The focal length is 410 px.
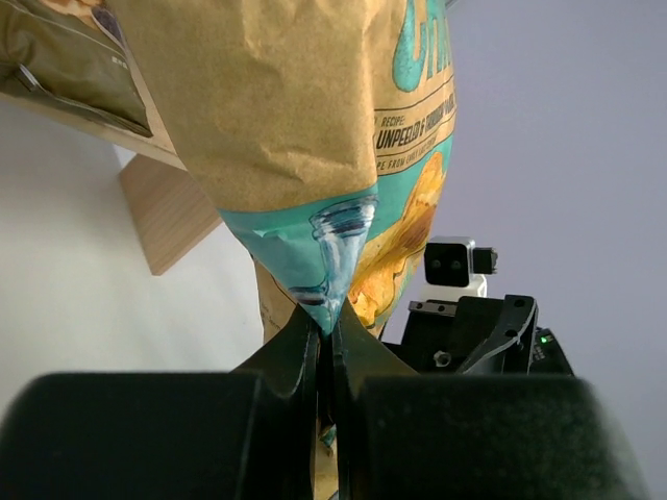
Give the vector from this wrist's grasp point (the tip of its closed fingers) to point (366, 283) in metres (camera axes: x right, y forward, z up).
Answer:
(0.013, -0.006, 0.009)

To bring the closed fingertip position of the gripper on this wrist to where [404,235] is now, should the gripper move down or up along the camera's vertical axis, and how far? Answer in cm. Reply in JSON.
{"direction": "up", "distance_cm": 2.6}

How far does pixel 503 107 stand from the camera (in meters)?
0.789

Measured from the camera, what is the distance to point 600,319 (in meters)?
0.695

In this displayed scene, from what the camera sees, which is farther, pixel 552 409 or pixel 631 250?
pixel 631 250

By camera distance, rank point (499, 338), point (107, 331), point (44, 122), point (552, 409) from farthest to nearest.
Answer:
point (44, 122) → point (107, 331) → point (499, 338) → point (552, 409)

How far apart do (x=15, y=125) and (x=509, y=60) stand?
2.768 ft

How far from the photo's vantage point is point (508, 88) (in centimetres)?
78.9

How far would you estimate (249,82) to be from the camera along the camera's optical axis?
78 mm

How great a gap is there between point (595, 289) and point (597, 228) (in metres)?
0.106

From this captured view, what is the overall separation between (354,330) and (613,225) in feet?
2.496

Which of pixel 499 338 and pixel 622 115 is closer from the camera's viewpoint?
pixel 499 338

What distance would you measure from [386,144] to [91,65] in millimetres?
285

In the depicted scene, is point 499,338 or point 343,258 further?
point 499,338

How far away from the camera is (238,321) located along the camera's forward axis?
70.1cm

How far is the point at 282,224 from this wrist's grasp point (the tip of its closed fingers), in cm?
6.3

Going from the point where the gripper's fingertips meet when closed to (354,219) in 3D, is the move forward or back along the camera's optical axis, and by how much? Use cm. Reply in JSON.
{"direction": "back", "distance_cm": 5.1}

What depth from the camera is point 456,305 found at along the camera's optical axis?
0.344 m

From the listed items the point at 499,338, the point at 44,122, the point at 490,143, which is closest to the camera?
the point at 499,338

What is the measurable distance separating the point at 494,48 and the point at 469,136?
18.4 centimetres

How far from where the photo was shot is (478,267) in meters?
0.356

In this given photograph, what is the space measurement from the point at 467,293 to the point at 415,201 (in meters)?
0.240

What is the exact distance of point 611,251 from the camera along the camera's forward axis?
695 mm

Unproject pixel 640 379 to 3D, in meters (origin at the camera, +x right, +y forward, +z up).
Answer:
(0.507, 0.666, -0.209)

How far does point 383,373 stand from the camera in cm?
8.0

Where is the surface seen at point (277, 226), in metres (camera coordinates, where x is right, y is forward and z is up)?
(-0.013, 0.093, 0.006)

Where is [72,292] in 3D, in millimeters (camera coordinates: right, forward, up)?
(-311, 477, -46)
